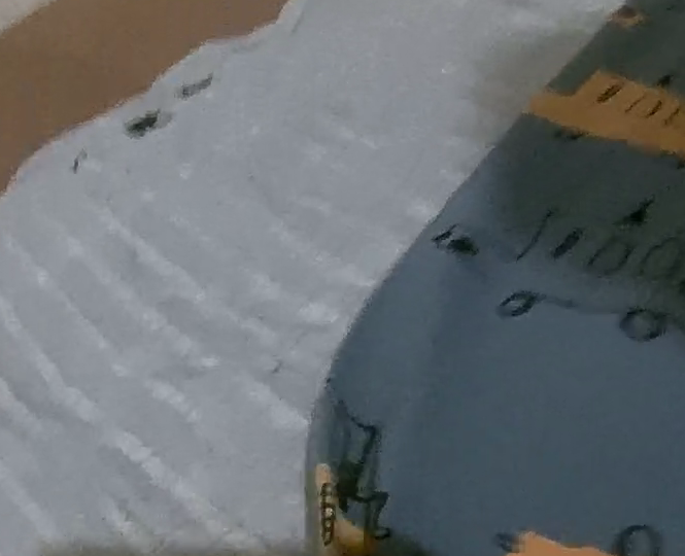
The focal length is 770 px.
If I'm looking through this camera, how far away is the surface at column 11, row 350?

Approximately 26.8 centimeters

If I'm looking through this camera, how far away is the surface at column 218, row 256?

Approximately 27.1 centimeters

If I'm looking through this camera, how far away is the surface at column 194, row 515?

Approximately 18.8 centimeters

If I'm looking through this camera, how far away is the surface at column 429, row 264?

Approximately 22.7 centimeters

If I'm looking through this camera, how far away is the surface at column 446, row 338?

Approximately 20.2 centimeters

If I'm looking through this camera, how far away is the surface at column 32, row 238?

Approximately 33.1 centimeters

